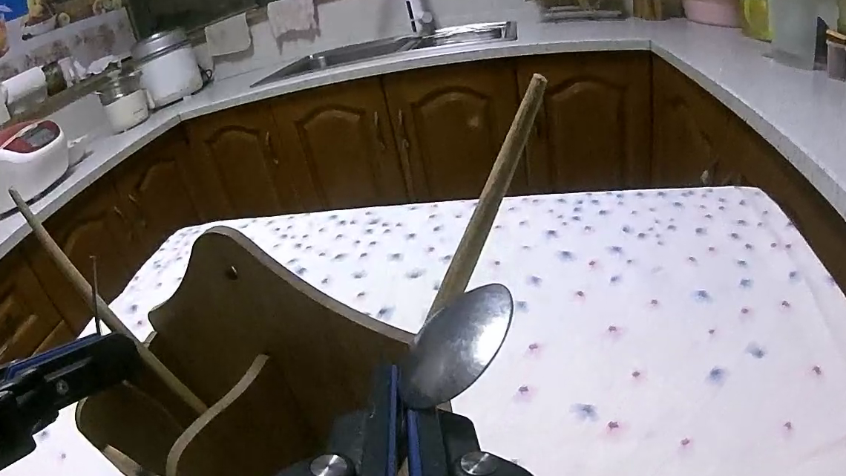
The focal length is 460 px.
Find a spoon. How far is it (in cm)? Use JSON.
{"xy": [456, 344], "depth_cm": 10.6}
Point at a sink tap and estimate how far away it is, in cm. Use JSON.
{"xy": [419, 16], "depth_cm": 139.2}
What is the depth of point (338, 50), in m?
1.596
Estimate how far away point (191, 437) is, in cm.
13.4
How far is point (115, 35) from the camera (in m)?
1.726
